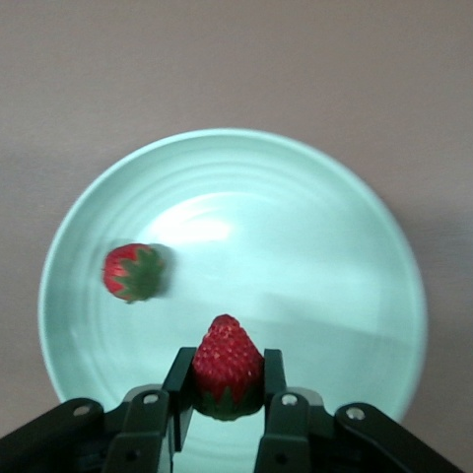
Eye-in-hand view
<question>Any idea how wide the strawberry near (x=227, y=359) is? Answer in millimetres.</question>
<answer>I'd estimate 27 millimetres.</answer>
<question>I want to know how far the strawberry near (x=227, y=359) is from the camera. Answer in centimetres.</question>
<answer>About 13.7 centimetres from the camera.</answer>
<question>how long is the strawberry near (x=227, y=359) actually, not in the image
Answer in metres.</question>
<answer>Probably 0.039 metres.</answer>
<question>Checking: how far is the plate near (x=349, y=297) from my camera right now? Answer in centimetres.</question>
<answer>It's 20.7 centimetres away.</answer>
